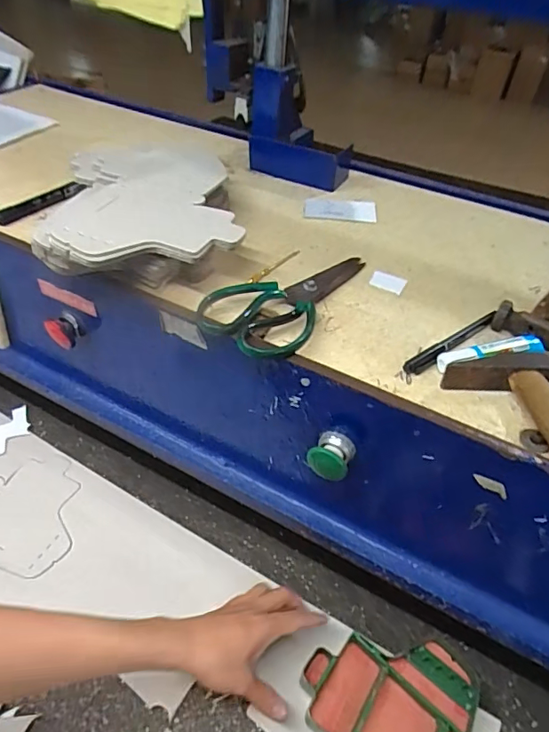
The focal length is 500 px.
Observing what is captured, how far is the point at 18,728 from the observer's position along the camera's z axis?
0.50 metres

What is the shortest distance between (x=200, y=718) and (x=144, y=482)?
0.29 meters

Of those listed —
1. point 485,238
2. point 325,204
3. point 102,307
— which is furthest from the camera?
point 325,204

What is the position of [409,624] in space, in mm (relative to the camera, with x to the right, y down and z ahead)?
(156, 300, 585)

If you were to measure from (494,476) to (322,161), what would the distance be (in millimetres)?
516

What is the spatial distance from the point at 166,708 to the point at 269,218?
0.56 meters

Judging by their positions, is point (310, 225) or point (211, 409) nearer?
point (211, 409)

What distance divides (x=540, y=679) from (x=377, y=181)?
0.67 meters

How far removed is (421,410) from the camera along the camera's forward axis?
0.39 meters

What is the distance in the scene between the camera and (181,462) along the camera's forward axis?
585 mm

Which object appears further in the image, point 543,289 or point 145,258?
point 543,289

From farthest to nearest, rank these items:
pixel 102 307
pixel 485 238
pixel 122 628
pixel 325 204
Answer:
pixel 325 204
pixel 485 238
pixel 102 307
pixel 122 628

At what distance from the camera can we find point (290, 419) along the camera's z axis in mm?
481

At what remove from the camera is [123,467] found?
2.357 feet

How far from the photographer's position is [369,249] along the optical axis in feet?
1.92

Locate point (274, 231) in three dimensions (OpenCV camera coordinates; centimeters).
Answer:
(0.1, -16.3, 60.8)

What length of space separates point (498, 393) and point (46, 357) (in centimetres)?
53.3

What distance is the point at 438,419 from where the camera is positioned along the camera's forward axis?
389mm

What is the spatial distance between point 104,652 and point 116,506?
26.8 cm

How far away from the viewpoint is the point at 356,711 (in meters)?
0.50

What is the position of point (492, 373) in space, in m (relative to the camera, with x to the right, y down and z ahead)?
(0.182, 0.006, 0.420)

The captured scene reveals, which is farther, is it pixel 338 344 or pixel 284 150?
pixel 284 150

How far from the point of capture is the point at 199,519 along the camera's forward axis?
66.7 cm
